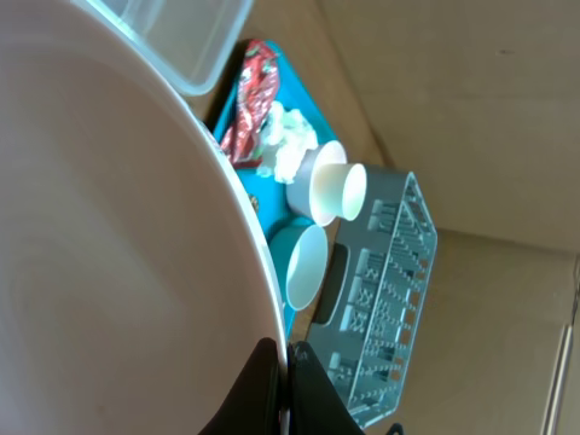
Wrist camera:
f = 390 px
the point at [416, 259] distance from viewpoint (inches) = 39.0
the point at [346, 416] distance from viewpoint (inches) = 2.3
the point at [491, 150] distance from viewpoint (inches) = 28.9
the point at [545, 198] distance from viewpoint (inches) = 32.6
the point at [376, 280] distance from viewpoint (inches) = 27.3
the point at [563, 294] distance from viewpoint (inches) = 40.6
